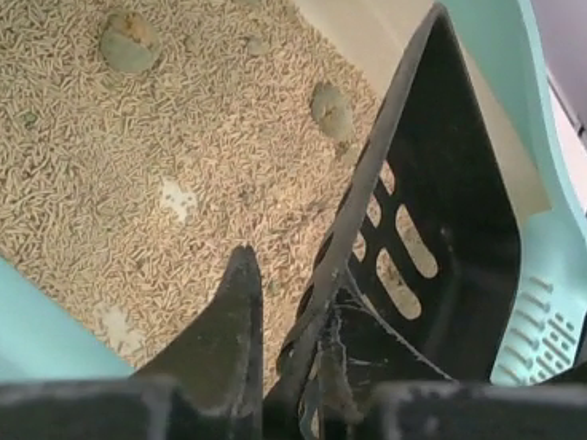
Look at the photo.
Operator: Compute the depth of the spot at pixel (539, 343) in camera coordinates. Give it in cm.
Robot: 39.2
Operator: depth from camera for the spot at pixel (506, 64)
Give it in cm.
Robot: 35.9
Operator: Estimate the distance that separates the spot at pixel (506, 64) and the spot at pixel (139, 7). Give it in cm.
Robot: 21.3
